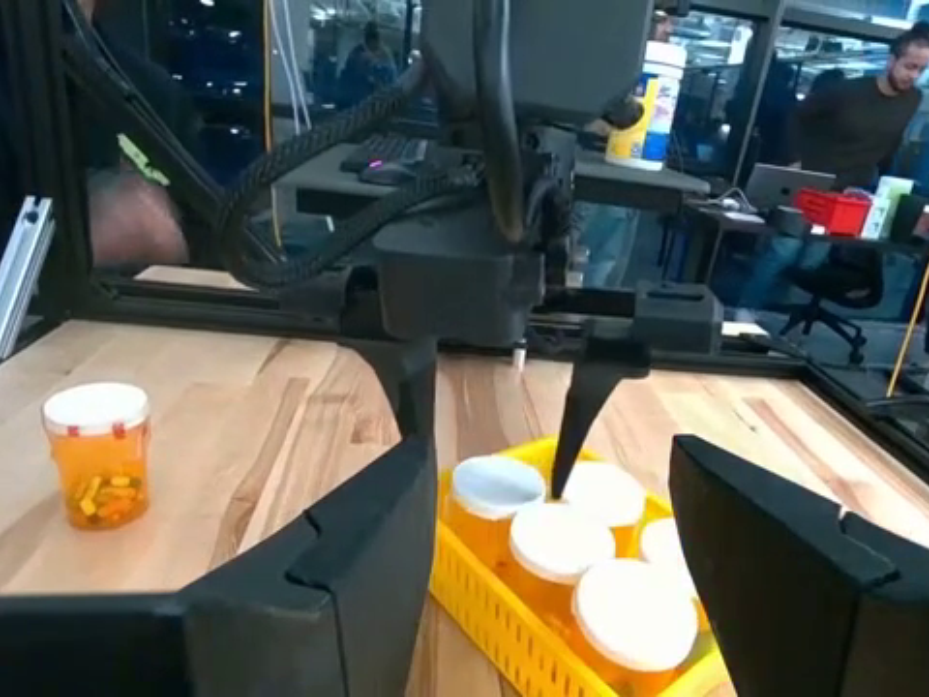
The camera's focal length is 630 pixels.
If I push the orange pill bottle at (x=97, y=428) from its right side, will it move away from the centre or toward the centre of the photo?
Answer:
Away from the centre
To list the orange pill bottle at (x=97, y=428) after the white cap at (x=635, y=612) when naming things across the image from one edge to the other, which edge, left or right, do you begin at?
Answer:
Right
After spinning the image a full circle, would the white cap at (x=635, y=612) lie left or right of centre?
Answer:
Right
